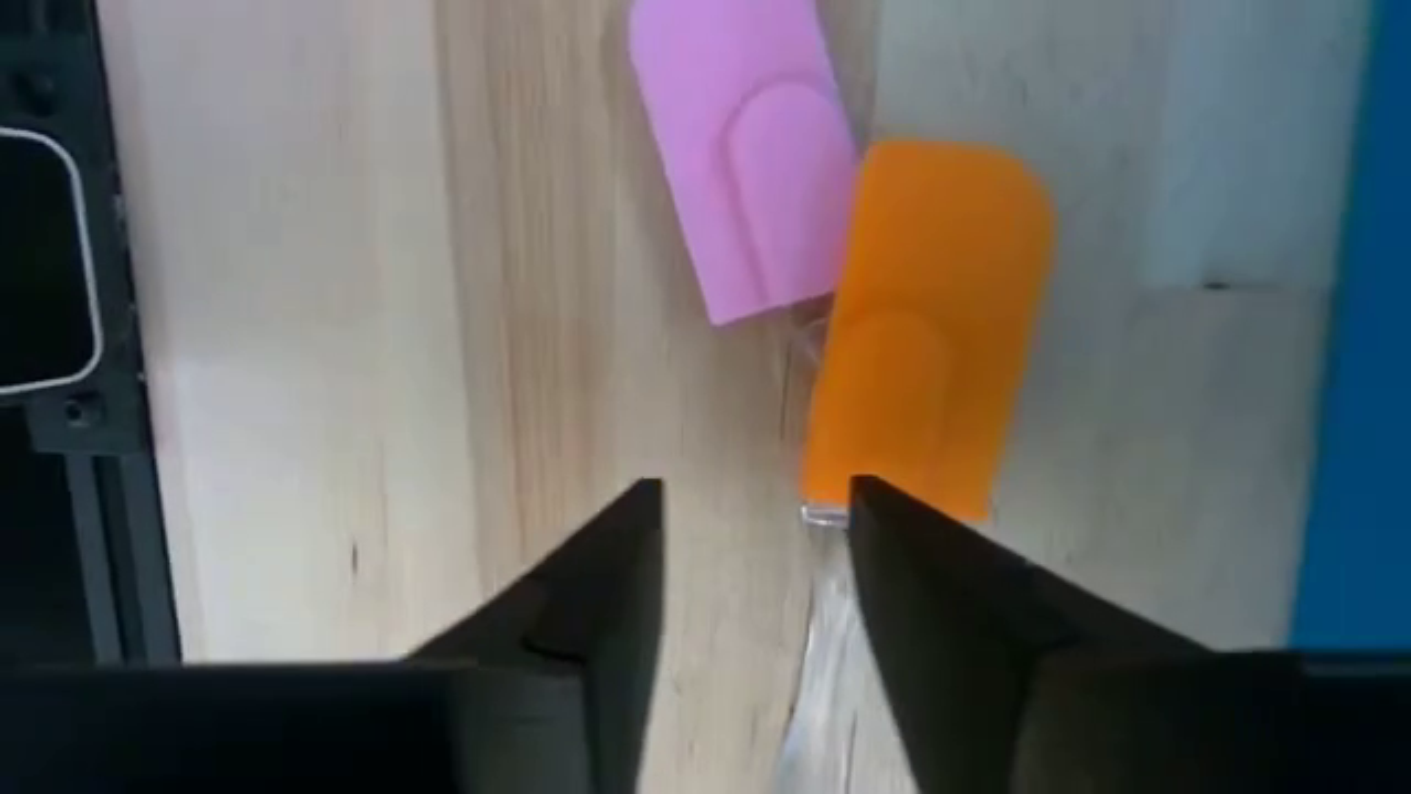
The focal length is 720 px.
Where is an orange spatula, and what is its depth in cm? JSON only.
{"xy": [953, 217], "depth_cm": 10.8}
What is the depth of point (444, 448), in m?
0.14
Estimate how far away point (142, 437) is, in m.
0.14
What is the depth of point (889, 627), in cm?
9.2
